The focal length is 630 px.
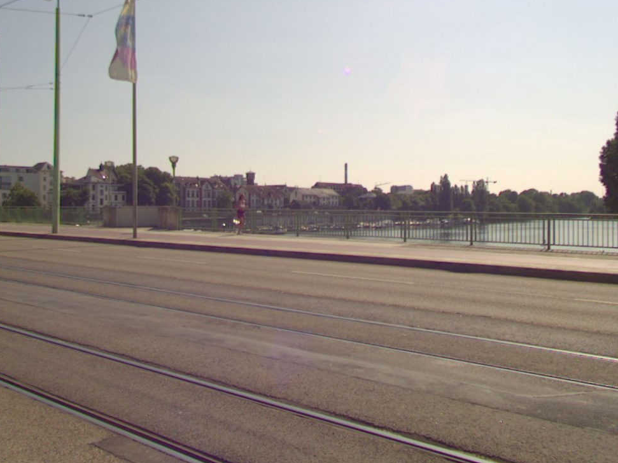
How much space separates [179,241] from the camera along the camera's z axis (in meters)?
23.7

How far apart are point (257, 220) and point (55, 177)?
949 centimetres

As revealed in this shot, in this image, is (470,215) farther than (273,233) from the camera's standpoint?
No

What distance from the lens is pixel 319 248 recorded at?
19.8 metres

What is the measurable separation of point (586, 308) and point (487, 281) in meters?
3.60

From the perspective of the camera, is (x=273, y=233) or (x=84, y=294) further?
(x=273, y=233)

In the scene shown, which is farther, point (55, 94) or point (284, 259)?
point (55, 94)

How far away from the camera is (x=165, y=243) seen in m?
22.8

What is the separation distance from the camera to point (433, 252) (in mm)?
18341

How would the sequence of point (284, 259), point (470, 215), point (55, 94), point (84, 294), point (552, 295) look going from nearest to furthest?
point (84, 294) → point (552, 295) → point (284, 259) → point (470, 215) → point (55, 94)

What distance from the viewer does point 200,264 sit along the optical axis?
16.1 metres

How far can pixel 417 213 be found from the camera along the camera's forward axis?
71.9ft

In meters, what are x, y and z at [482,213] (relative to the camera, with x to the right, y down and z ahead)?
(5.50, -0.57, 20.43)

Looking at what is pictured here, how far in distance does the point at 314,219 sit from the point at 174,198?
858 centimetres

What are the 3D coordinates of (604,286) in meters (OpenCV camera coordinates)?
(5.74, 1.02, 12.70)

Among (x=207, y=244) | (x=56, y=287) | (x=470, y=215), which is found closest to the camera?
(x=56, y=287)

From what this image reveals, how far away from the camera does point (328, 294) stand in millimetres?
10675

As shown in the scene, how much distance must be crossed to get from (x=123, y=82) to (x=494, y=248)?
14.5 metres

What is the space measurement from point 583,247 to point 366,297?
35.1ft

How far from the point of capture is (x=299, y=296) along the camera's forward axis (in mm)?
9407

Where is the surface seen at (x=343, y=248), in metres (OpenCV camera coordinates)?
(1.03, 0.52, 19.59)

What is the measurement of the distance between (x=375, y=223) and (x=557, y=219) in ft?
20.7

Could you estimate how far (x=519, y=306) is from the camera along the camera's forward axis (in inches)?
374
